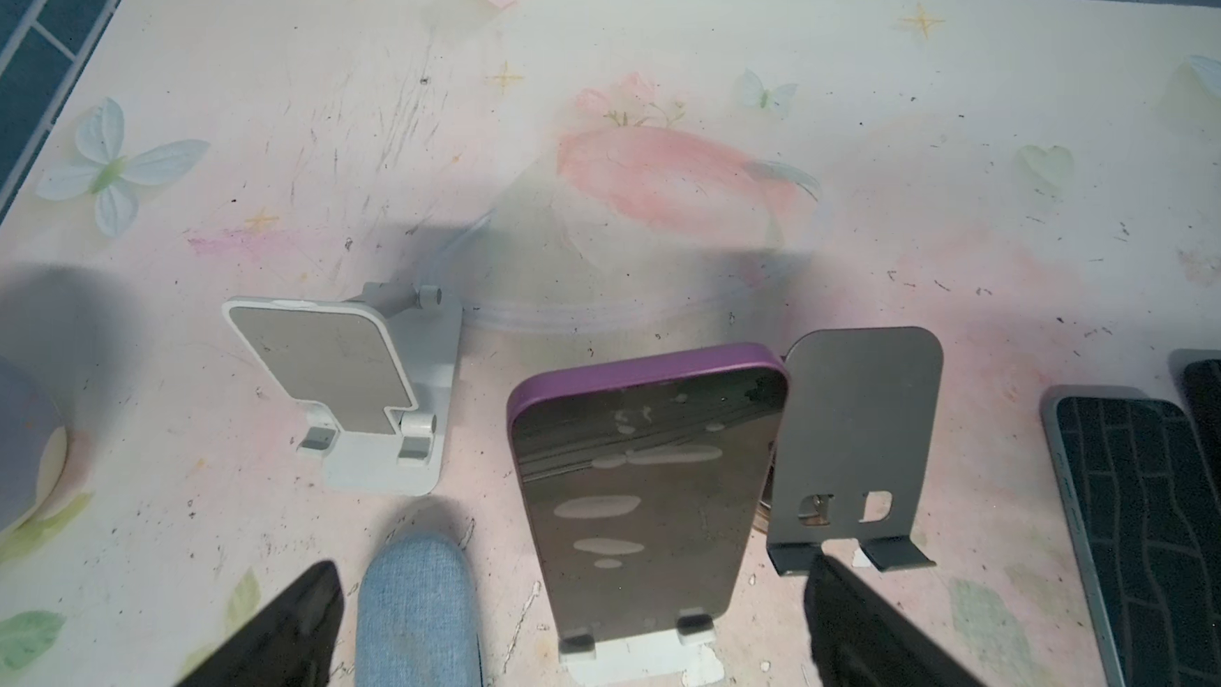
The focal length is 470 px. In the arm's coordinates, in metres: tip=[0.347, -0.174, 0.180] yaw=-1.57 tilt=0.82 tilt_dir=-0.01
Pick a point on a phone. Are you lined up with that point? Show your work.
Phone: pixel (642, 473)
Going straight down, the gripper lands at: (562, 551)
Offset right in the picture: about 0.021 m
Offset up in the picture: about 0.020 m
Picture right, in the arm's axes = (cos(yaw), sin(yaw)) = (cos(-1.57), sin(-1.57)) = (0.001, -1.000)
Picture up, in the arm's axes = (-sin(yaw), cos(yaw)) = (1.000, 0.001)
Move = offset right * picture right + offset up * picture up = 0.021 * (0.001, -1.000) + 0.020 * (1.000, 0.001) = (0.020, -0.021) m
New position = tip + move = (0.347, -0.174) + (0.020, -0.021) = (0.367, -0.195) m
Length of the move = sqrt(0.020^2 + (-0.021)^2) = 0.029 m
Lined up (within 0.02 m)? 0.029 >= 0.02, so no
